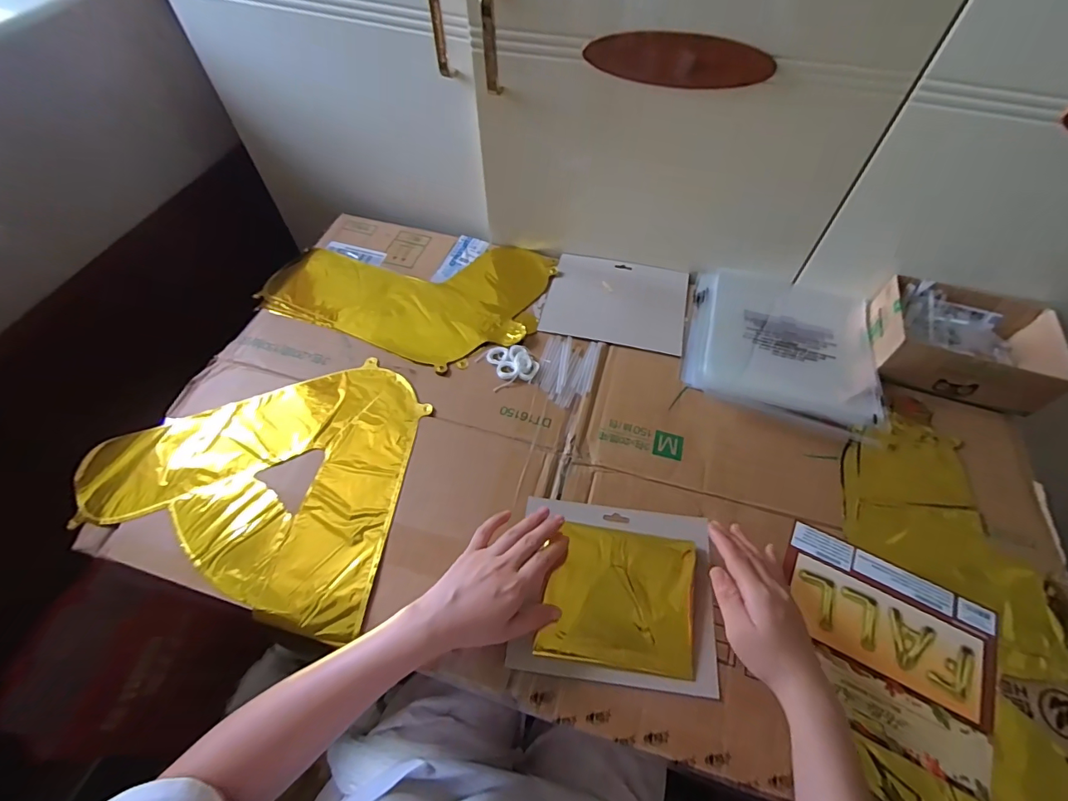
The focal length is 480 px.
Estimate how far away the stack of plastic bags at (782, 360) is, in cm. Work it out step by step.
Edges: (685, 336), (880, 382)
Real span ≈ 26.4 cm
Apparent span = √((880 - 685)² + (382 - 336)²) = 200 px
Distance = focal length · real span / apparent span = 480 · 26.4 / 200 = 63.4 cm
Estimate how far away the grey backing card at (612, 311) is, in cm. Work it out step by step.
Edges: (548, 290), (685, 315)
Real span ≈ 19.8 cm
Apparent span = √((685 - 548)² + (315 - 290)²) = 139 px
Distance = focal length · real span / apparent span = 480 · 19.8 / 139 = 68.4 cm
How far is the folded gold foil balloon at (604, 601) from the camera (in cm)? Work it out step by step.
Edges: (545, 589), (692, 614)
Real span ≈ 14.7 cm
Apparent span = √((692 - 545)² + (614 - 589)²) = 149 px
Distance = focal length · real span / apparent span = 480 · 14.7 / 149 = 47.4 cm
